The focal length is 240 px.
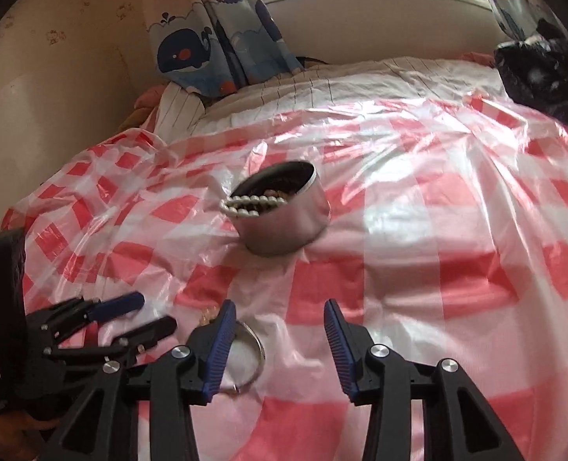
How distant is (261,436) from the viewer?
4.10 inches

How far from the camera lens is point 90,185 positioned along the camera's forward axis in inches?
16.19

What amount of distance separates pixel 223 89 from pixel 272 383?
38.40 inches

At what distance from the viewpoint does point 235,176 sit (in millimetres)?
338

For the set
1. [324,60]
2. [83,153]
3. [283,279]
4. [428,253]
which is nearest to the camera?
[428,253]

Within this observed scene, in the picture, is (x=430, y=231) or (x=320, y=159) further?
(x=320, y=159)

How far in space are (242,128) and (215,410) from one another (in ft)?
1.632

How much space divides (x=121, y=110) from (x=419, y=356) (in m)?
1.382

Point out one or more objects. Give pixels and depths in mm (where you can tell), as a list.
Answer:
- wall [44, 87]
- white bead bracelet [251, 204]
- round metal tin [290, 224]: 207 mm
- whale-print curtain [208, 44]
- silver bangle [257, 344]

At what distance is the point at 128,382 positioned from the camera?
5.8 centimetres

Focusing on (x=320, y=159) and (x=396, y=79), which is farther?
(x=396, y=79)

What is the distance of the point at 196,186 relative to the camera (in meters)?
0.348

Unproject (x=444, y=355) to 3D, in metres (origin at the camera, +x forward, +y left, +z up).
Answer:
(0.104, -0.095, -0.071)

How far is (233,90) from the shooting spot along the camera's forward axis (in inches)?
32.03

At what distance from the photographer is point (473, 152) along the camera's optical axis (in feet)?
0.693

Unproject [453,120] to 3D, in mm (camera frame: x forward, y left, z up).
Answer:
(291, -277, 186)

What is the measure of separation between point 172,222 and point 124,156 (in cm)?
41.7

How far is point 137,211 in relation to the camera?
310 mm
